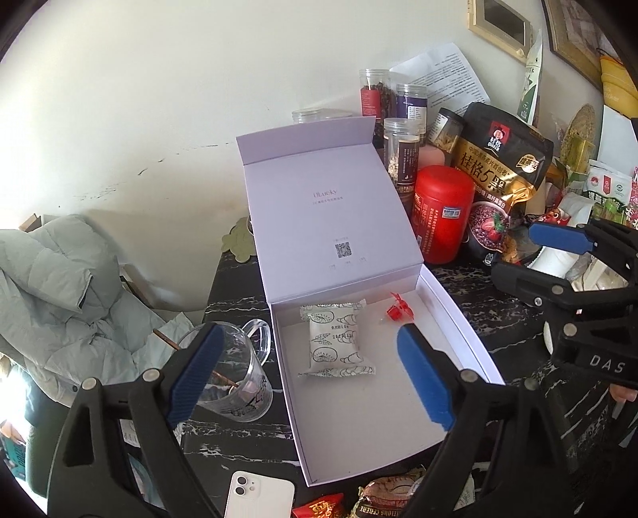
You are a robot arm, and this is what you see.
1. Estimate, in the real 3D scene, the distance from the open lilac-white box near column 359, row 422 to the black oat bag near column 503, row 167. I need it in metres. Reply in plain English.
Estimated: 0.414 meters.
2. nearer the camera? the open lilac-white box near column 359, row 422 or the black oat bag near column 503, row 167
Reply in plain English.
The open lilac-white box is closest.
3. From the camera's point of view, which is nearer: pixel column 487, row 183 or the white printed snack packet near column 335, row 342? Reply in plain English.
Pretty sure it's the white printed snack packet near column 335, row 342.
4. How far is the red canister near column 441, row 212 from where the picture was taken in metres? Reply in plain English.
Depth: 0.327 meters.
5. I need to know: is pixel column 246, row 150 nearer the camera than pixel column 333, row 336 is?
Nope
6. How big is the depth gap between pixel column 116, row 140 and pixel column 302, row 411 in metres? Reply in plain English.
0.166 meters, approximately.
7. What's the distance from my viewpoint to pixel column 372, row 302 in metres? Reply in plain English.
It's about 0.346 meters away.
